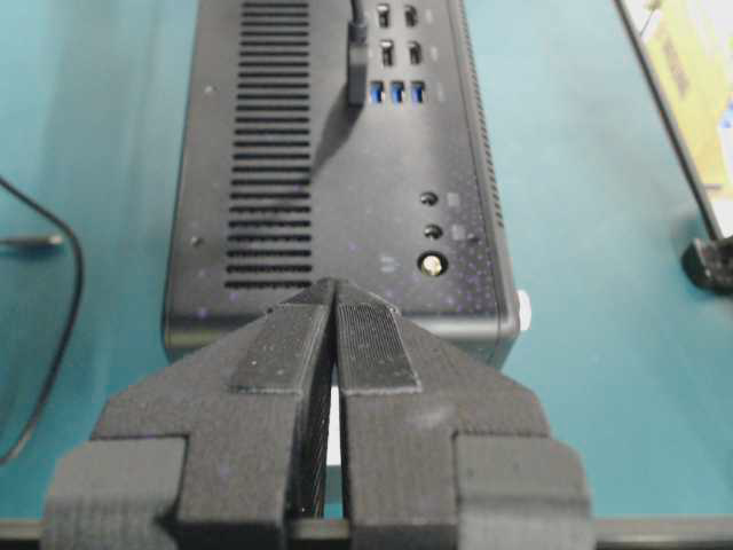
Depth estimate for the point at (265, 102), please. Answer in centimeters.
29.6 cm
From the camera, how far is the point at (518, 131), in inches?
22.8 in
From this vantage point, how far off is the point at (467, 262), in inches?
10.2 in
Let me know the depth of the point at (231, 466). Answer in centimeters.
7.3 cm
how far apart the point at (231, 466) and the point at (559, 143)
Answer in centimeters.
54.3 cm
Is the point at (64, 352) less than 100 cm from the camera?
Yes
